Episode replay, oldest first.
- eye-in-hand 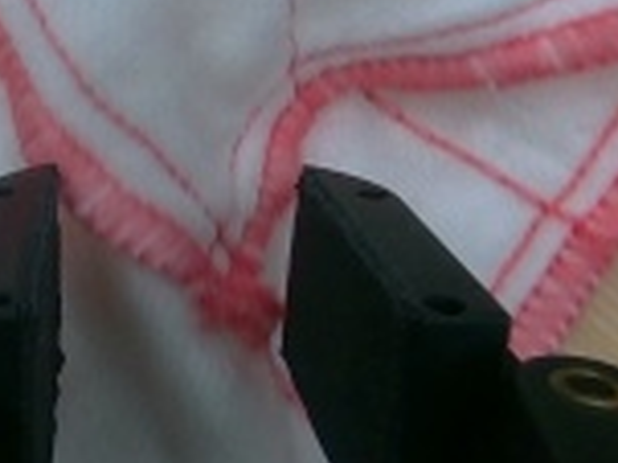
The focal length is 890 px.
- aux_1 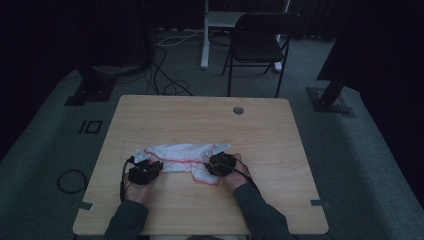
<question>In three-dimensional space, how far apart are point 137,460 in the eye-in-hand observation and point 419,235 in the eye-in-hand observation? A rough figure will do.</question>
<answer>2 inches</answer>
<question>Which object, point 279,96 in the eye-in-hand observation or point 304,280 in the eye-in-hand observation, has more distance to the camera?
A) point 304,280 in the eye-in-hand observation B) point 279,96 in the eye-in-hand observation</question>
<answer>B)</answer>
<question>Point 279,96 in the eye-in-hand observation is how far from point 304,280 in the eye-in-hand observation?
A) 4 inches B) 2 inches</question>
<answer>B)</answer>
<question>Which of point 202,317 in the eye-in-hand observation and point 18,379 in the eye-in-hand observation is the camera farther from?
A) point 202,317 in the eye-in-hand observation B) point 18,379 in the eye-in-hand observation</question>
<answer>A)</answer>
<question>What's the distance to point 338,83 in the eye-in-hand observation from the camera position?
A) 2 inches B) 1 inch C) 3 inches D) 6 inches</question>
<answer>D)</answer>
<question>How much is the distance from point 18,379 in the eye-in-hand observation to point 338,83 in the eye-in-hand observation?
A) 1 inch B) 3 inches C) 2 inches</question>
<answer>B)</answer>
